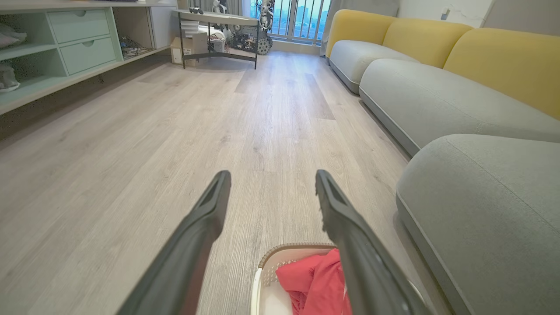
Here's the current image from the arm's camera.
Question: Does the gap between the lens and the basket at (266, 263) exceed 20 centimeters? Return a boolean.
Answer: True

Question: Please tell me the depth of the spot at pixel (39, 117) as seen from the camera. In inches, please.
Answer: 42.2 inches

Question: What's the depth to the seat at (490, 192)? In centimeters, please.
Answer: 41.8 centimeters

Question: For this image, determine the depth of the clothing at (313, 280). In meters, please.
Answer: 0.411 meters

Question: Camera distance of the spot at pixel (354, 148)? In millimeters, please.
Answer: 1135 millimeters

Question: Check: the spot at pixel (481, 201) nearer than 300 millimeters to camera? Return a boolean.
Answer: False

